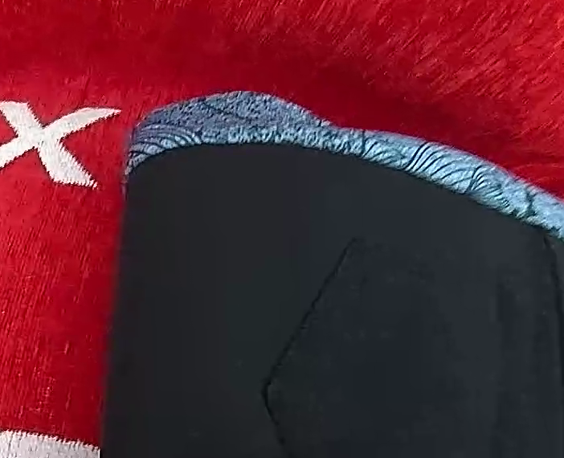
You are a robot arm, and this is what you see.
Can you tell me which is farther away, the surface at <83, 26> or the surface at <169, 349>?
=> The surface at <83, 26>.
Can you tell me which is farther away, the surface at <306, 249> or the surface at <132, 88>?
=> The surface at <132, 88>.
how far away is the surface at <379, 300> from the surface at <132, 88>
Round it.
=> 16 centimetres.
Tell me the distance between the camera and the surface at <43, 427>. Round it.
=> 14 centimetres.
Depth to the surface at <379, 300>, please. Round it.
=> 15 centimetres.
